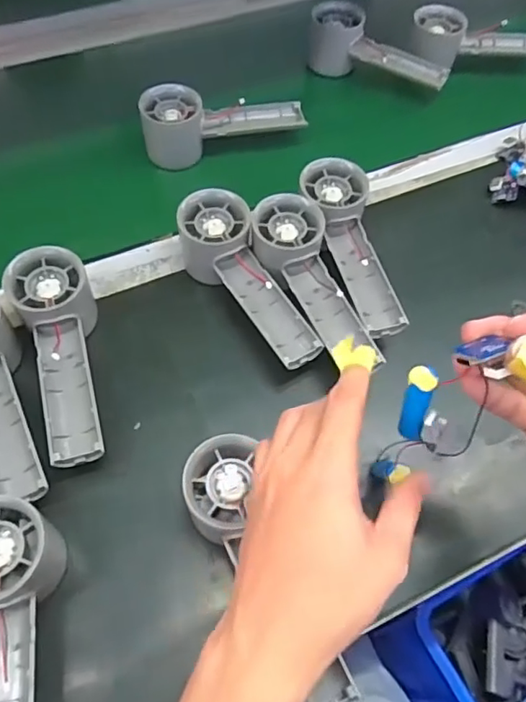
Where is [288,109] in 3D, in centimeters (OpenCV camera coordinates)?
(2.5, -24.0, 55.1)

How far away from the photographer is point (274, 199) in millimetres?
437

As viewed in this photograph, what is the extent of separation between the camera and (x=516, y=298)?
1.546 ft

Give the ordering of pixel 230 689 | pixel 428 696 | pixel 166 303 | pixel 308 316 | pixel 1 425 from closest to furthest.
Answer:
1. pixel 230 689
2. pixel 1 425
3. pixel 308 316
4. pixel 166 303
5. pixel 428 696

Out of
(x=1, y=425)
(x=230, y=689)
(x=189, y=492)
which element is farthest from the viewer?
(x=1, y=425)

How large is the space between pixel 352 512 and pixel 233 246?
0.249m

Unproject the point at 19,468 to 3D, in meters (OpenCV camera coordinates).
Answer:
(-0.160, 0.077, 0.364)

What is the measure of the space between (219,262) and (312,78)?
332 millimetres

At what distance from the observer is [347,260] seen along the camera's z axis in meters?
0.456

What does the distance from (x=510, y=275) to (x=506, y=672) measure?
2.313ft

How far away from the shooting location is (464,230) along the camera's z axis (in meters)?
0.505

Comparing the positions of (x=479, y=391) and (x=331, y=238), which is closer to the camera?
(x=479, y=391)

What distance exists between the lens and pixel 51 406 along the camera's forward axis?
0.381 metres

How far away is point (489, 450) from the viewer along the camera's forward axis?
395 millimetres

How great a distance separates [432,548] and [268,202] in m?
0.283

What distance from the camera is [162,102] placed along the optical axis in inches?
20.31

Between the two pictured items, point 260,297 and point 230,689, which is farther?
point 260,297

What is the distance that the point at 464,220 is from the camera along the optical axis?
0.511 meters

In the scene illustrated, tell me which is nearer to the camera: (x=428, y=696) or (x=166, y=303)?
(x=166, y=303)

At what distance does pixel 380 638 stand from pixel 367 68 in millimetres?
786

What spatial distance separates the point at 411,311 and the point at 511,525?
17.8cm

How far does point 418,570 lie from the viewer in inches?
15.28

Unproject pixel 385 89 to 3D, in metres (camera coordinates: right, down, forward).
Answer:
(0.137, -0.293, 0.625)
